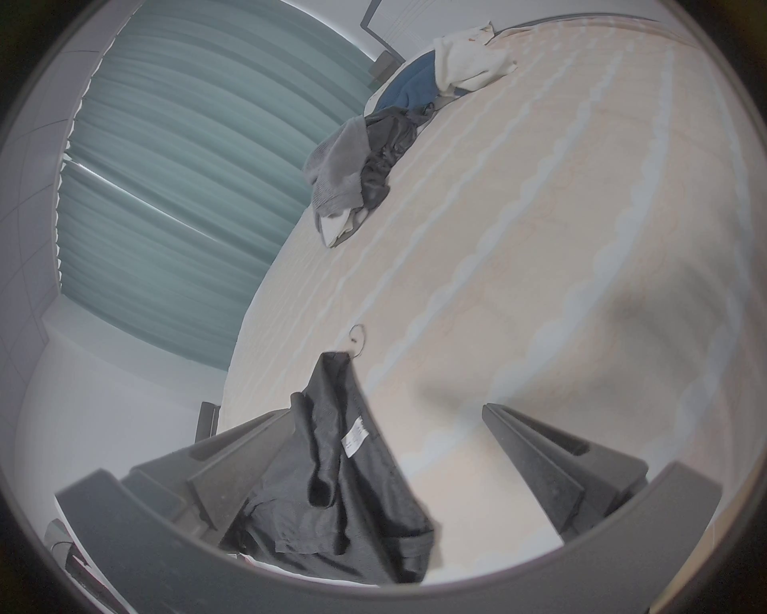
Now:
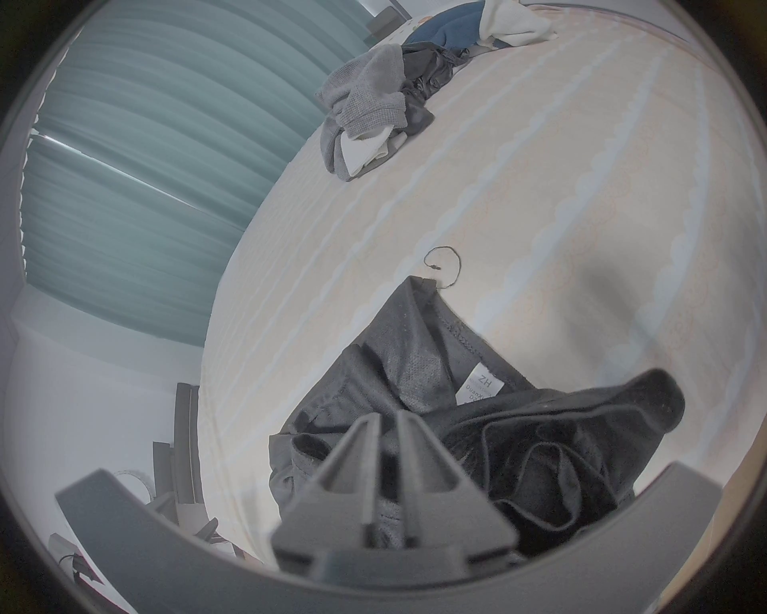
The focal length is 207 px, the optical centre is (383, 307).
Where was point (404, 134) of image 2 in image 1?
[365, 210]
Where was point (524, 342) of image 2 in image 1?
[385, 408]
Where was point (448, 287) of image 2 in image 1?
[356, 356]
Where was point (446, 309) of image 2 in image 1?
[351, 374]
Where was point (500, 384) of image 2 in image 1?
[365, 434]
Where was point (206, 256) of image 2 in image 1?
[234, 289]
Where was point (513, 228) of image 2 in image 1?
[400, 314]
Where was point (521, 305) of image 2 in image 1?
[388, 379]
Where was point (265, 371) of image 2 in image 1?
[263, 400]
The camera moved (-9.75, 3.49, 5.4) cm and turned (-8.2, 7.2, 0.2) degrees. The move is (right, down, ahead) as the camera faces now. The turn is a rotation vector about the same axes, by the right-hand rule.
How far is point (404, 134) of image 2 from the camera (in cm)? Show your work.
Same point in image 1: (365, 210)
Lens distortion: too large to triangulate
Depth by eye ≈ 23.0 cm
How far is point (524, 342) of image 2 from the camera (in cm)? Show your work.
Same point in image 1: (385, 408)
Lens distortion: too large to triangulate
Depth by eye ≈ 10.3 cm
